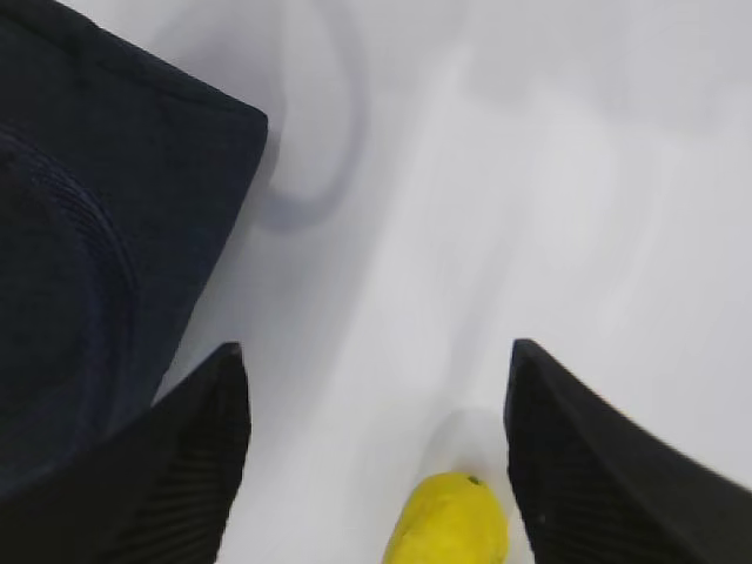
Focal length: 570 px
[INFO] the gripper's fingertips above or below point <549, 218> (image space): below
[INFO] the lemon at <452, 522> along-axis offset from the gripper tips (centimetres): 5.6
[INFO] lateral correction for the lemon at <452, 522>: right
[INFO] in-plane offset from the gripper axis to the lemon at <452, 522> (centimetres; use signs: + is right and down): 3.0, 10.5
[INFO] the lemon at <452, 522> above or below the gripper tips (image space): below
